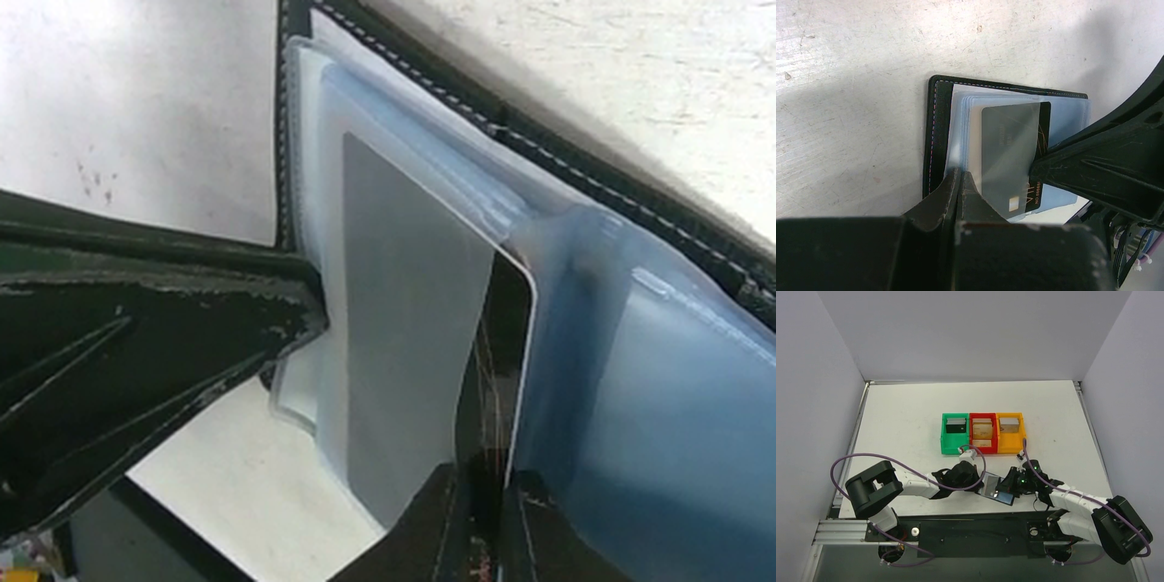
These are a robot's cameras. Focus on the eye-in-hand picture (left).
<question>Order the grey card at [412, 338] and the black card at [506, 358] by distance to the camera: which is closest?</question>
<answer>The black card.</answer>
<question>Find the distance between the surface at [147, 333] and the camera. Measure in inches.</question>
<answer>About 6.9 in.</answer>
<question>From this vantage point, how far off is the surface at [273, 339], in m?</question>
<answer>About 0.180 m.</answer>
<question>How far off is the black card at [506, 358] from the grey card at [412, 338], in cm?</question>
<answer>About 3.1 cm.</answer>
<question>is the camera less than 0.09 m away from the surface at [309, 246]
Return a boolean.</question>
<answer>False</answer>
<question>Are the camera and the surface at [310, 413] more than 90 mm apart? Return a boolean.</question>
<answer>True</answer>
